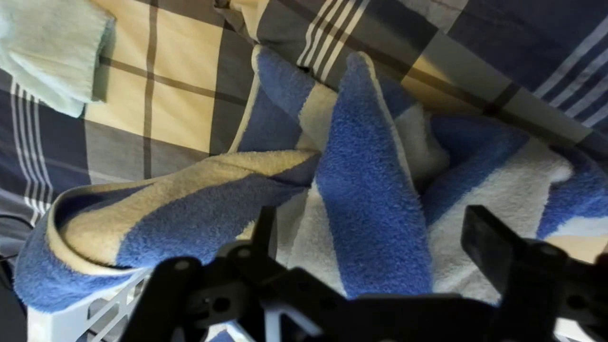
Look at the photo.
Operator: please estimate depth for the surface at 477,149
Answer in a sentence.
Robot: The range from the camera to the surface at 477,149 is 24.8 cm.
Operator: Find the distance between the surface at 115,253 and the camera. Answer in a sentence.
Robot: Seen from the camera, the surface at 115,253 lies at a depth of 25.0 cm.
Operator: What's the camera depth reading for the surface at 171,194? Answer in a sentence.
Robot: Looking through the camera, the surface at 171,194 is about 28.8 cm away.
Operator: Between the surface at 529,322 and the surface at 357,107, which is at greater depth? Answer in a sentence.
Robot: Between the surface at 529,322 and the surface at 357,107, the more distant from the lens is the surface at 357,107.
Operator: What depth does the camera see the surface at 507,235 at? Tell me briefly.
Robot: The camera depth at the surface at 507,235 is 13.0 cm.
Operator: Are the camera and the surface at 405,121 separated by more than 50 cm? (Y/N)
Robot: N
